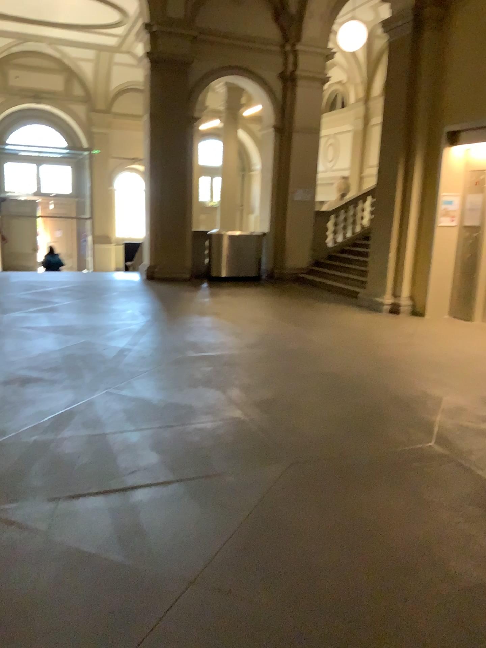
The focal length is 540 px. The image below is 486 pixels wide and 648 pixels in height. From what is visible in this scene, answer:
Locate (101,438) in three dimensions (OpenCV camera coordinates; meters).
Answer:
(-0.89, 0.72, 3.38)

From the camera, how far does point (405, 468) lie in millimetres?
3152

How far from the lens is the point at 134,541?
235cm

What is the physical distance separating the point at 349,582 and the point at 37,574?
4.02 ft

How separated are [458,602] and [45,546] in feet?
5.48

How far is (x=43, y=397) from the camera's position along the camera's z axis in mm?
4047

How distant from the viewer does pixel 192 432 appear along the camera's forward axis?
11.6 ft

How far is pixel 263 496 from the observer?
9.07 feet

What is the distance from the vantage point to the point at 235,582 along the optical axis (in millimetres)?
2111

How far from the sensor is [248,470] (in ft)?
9.94

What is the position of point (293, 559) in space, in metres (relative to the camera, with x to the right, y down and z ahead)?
(0.21, 0.99, 2.27)

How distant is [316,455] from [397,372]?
2.00m

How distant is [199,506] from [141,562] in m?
0.48

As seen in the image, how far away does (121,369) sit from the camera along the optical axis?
4.77 metres

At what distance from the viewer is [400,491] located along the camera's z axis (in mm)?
2883

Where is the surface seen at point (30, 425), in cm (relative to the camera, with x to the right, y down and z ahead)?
(-140, 67, 354)
